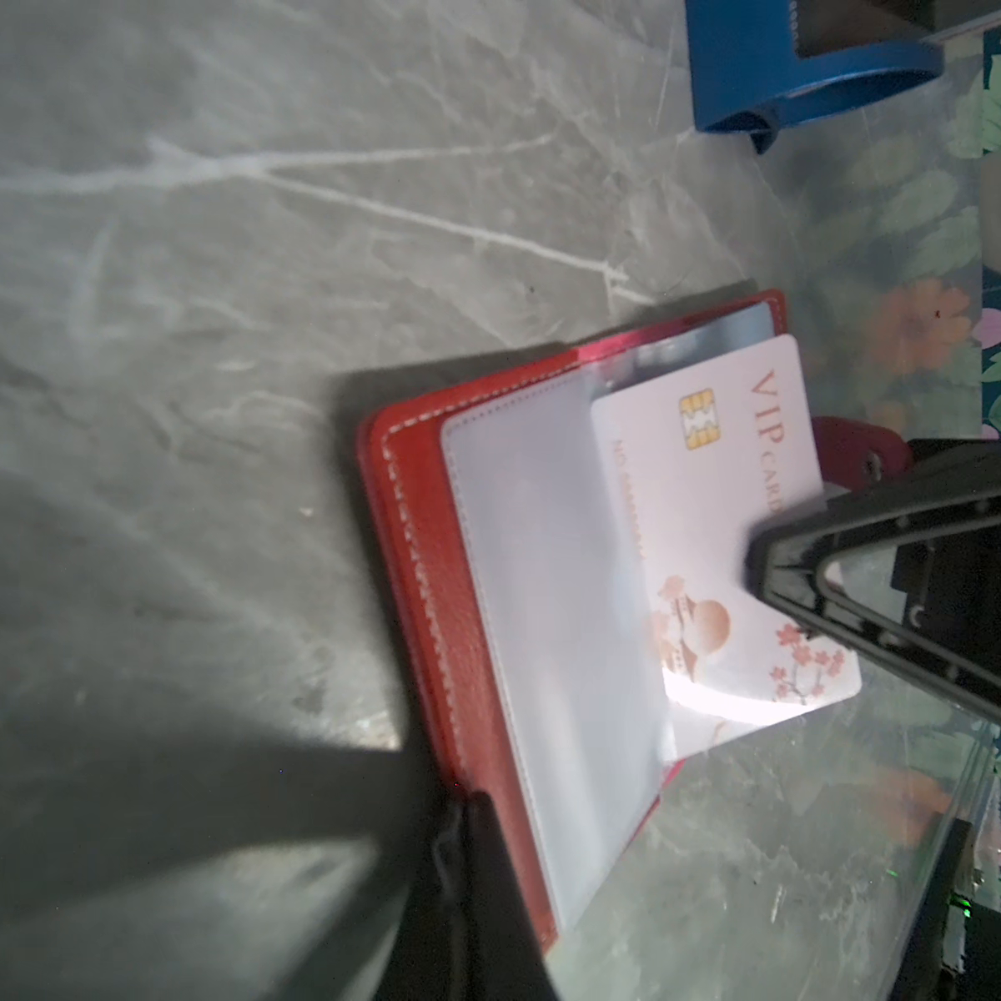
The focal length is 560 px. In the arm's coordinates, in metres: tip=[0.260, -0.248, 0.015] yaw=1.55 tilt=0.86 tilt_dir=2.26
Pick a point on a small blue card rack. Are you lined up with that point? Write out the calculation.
Small blue card rack: pixel (810, 78)
Where the gripper would land if lowered straight down: (459, 806)
Error right in the image ≈ 0.085 m
Error up in the image ≈ 0.151 m
Image right, in the arm's axes = (cos(yaw), sin(yaw)) = (cos(1.55), sin(1.55)) = (0.021, 1.000)
Image up, in the arm's axes = (-sin(yaw), cos(yaw)) = (-1.000, 0.021)
Move = error right * image right + error up * image up = 0.085 * (0.021, 1.000) + 0.151 * (-1.000, 0.021) = (-0.149, 0.088) m
New position = tip + move = (0.260, -0.248) + (-0.149, 0.088) = (0.111, -0.160) m
Length of the move = sqrt((-0.149)^2 + 0.088^2) = 0.173 m
Lined up (within 0.02 m)? 0.173 >= 0.02, so no
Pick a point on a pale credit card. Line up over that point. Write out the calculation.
Pale credit card: pixel (696, 485)
Where the gripper would land if lowered straight down: (459, 806)
Error right in the image ≈ 0.055 m
Error up in the image ≈ 0.055 m
Image right, in the arm's axes = (cos(yaw), sin(yaw)) = (cos(1.55), sin(1.55)) = (0.021, 1.000)
Image up, in the arm's axes = (-sin(yaw), cos(yaw)) = (-1.000, 0.021)
Move = error right * image right + error up * image up = 0.055 * (0.021, 1.000) + 0.055 * (-1.000, 0.021) = (-0.054, 0.056) m
New position = tip + move = (0.260, -0.248) + (-0.054, 0.056) = (0.206, -0.192) m
Length of the move = sqrt((-0.054)^2 + 0.056^2) = 0.078 m
Already lined up (within 0.02 m)? 0.078 >= 0.02, so no
